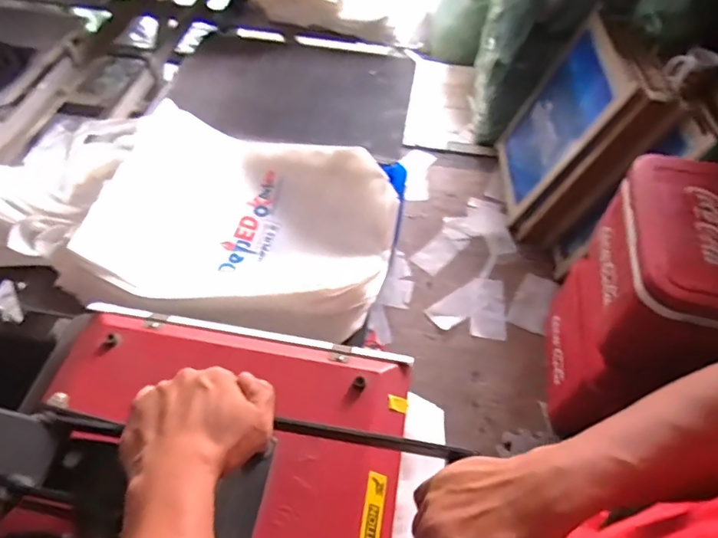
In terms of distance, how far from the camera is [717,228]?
109.0 centimetres

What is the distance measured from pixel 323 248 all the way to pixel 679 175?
935mm

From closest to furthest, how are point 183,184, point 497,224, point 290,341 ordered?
point 290,341
point 183,184
point 497,224

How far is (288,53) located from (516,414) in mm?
1233

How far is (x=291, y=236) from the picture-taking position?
80.5 cm

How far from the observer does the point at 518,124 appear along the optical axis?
228.8 centimetres

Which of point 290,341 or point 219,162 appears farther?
point 219,162

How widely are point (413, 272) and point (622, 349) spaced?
849mm

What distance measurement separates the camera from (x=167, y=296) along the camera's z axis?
0.715 metres

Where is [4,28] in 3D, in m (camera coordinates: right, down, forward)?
(-0.968, -0.658, 1.361)

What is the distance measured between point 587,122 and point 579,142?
1.665 ft

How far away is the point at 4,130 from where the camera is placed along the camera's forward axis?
1.072m

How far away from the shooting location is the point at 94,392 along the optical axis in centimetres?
52.2

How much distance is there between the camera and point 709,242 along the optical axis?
1.065m

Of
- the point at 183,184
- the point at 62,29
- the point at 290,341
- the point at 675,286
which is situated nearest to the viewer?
the point at 290,341

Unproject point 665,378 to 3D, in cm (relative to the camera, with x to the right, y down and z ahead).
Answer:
(74.5, 26.6, 121.0)

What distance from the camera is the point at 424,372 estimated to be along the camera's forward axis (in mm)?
1635

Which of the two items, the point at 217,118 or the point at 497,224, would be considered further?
the point at 497,224

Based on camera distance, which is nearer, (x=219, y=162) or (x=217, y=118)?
(x=219, y=162)

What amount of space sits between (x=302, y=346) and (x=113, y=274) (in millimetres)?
307

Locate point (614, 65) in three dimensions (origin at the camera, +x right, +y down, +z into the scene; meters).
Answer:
(0.878, -0.701, 1.713)

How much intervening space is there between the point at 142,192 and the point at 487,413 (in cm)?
122.5

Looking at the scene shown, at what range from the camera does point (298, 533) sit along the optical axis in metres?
0.455
